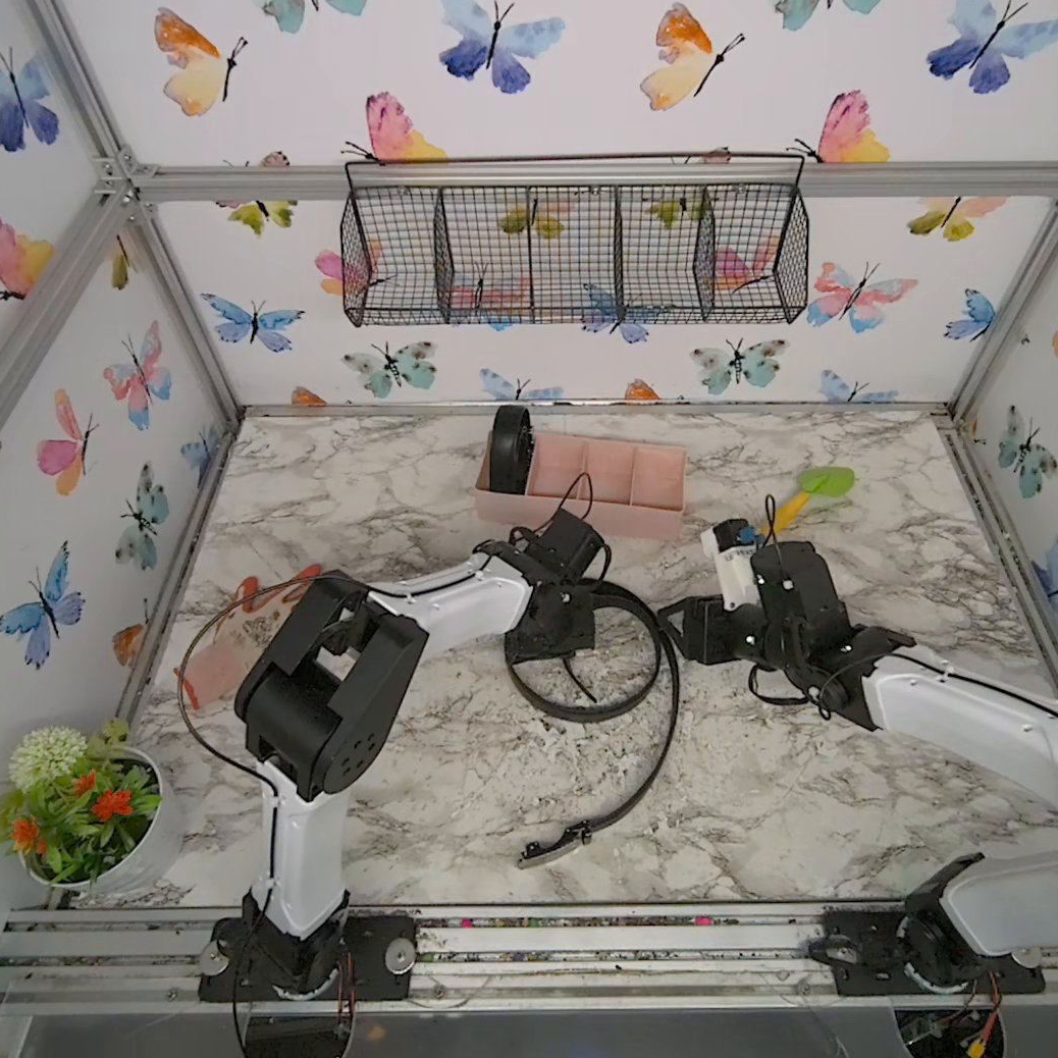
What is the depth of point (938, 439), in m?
1.201
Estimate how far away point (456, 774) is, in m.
0.874
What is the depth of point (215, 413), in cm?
122.7
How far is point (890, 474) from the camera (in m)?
1.152
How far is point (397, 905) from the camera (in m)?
0.788
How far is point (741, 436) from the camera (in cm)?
120.2
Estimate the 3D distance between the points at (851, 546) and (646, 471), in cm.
30.6
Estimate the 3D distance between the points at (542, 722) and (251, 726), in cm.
43.8
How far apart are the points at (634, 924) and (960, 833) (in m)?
0.368
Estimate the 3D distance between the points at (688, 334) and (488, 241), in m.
0.367
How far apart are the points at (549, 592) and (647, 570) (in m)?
0.341
